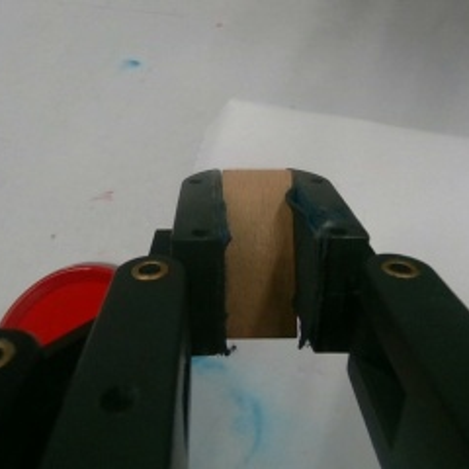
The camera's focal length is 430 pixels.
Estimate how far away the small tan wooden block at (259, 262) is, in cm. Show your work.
True size ≈ 3.9 cm
Opposite edges: (256, 171), (262, 337)
Size in the image = sqrt((262 - 256)^2 + (337 - 171)^2) = 166 px
Distance = focal length * true size / size in the image = 430 * 3.9 / 166 = 10.1 cm
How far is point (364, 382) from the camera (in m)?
0.079
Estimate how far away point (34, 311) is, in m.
0.186
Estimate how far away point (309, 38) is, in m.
0.247
